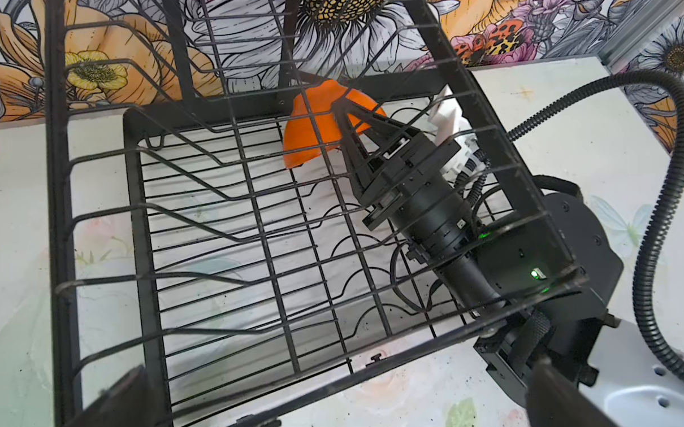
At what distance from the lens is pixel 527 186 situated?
0.636 ft

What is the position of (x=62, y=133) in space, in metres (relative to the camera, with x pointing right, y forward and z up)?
(-0.118, 0.159, 0.032)

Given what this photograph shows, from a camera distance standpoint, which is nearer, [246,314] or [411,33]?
[246,314]

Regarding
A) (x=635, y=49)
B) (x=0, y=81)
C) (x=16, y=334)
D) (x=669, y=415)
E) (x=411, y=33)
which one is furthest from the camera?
(x=635, y=49)

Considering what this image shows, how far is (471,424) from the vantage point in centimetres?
38.7

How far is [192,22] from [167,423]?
34.0cm

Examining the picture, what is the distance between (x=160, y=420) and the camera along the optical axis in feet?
0.927

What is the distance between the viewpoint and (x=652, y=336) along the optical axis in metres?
0.225

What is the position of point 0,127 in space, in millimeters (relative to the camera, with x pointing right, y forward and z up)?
(-363, 398, 86)

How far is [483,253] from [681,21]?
64.8 centimetres

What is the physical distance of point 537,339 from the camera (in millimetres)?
279

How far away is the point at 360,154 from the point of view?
31.0 centimetres

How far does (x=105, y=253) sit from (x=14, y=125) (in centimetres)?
17.8

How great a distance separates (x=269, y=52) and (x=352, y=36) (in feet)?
0.351

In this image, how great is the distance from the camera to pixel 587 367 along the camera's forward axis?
10.56 inches

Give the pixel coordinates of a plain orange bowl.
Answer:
(313, 135)

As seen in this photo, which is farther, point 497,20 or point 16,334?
point 497,20

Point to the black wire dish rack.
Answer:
(58,140)

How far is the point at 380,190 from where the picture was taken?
0.296 meters
